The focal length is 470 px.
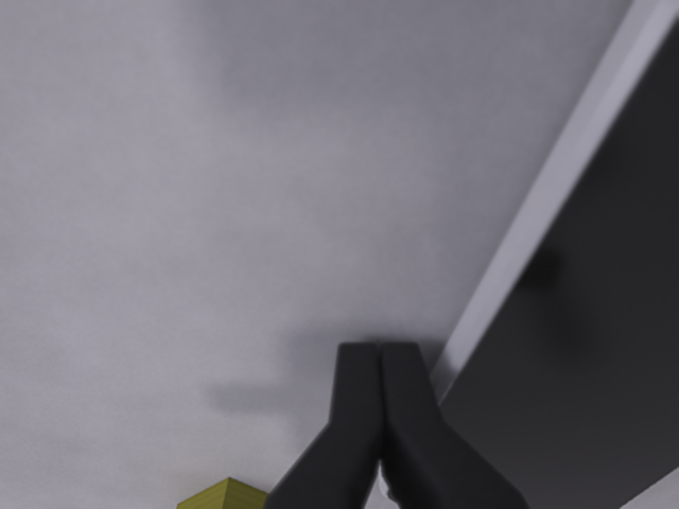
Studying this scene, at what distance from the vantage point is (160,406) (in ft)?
0.406

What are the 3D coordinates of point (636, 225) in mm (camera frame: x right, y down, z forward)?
(45, -4, 71)

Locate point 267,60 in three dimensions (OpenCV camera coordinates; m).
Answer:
(-0.010, -0.027, 0.065)

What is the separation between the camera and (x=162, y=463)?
145 millimetres

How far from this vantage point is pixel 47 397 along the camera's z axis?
0.123 m

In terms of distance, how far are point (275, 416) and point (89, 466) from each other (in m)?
0.069

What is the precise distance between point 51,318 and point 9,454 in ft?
0.243

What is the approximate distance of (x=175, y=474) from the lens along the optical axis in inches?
5.86

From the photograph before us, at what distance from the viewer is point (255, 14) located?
6.2cm

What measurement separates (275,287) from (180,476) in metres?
0.093

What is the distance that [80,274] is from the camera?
93 millimetres

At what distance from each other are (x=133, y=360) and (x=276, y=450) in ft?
0.167

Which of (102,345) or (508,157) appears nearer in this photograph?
(508,157)

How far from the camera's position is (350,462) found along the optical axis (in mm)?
77

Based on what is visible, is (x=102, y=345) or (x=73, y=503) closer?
(x=102, y=345)

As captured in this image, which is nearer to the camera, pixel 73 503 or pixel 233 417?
pixel 233 417

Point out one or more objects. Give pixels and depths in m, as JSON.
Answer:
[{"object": "phone", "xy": [585, 297], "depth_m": 0.081}]

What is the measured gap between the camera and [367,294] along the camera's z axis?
9.4cm
